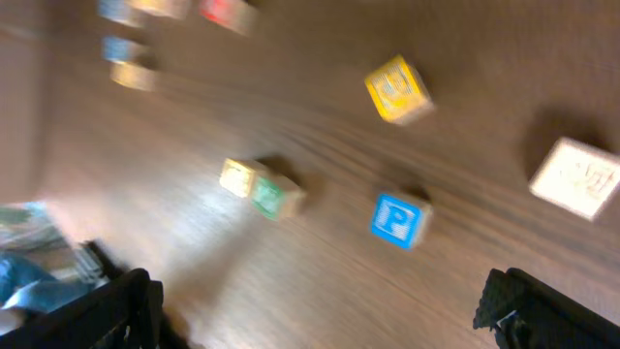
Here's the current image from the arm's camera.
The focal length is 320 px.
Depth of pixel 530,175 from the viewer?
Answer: Approximately 19.6 cm.
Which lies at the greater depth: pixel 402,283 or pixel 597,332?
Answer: Pixel 402,283.
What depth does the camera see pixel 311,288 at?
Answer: Approximately 30.0 cm.
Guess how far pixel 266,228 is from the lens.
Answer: Approximately 32.9 cm.
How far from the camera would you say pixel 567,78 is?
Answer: Approximately 18.4 cm.
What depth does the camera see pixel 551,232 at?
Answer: Approximately 19.2 cm.
